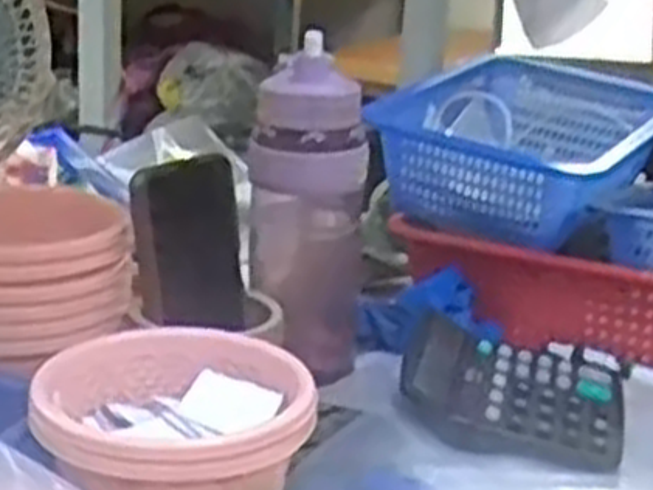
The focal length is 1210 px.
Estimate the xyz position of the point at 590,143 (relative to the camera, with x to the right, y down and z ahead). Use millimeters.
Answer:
(240, -93, 1124)

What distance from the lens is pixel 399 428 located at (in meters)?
0.778

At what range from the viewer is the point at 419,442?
2.523 feet

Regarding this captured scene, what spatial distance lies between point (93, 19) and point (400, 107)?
0.336 meters

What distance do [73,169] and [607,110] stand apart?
475 millimetres

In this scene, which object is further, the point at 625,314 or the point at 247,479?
the point at 625,314

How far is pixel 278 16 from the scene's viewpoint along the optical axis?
7.850 ft

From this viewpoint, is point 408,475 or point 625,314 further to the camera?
point 625,314

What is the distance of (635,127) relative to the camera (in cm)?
108.4

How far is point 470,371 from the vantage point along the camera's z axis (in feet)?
2.731

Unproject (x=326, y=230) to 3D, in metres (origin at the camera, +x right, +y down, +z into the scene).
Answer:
(0.000, -0.010, 0.840)

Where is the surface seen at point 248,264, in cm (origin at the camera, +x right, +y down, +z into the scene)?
(-5.5, 1.4, 84.6)

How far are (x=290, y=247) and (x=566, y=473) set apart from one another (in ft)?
0.782

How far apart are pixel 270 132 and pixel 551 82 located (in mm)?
384

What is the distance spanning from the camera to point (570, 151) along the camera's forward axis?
44.89 inches

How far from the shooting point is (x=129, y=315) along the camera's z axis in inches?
30.08

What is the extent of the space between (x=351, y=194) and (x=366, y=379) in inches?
4.87

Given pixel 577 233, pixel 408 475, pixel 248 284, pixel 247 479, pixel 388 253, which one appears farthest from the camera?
pixel 388 253

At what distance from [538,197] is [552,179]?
0.86 inches

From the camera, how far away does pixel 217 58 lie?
2631mm

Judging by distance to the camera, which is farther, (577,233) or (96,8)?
(96,8)

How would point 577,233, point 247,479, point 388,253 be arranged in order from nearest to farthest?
point 247,479 < point 577,233 < point 388,253

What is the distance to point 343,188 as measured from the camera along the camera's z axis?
0.810 m
